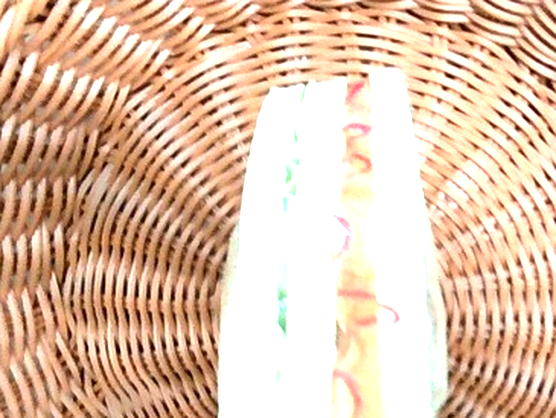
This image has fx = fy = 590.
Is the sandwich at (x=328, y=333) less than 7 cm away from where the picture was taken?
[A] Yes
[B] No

B

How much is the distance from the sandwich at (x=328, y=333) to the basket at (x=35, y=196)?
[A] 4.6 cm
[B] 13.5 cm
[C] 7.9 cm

B

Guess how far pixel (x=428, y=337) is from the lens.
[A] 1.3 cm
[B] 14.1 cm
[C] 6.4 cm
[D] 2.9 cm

B

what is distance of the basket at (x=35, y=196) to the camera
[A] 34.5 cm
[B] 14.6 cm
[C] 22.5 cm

C

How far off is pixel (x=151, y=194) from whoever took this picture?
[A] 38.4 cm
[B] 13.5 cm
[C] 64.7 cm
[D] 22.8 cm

D

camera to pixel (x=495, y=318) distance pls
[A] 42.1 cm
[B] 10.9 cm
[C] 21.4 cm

C

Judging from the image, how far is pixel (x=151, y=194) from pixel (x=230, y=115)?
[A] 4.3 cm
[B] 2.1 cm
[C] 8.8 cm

A

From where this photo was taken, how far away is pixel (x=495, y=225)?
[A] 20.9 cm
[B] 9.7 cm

A

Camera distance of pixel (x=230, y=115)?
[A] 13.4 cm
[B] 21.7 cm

B

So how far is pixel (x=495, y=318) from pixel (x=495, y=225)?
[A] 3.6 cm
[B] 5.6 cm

A

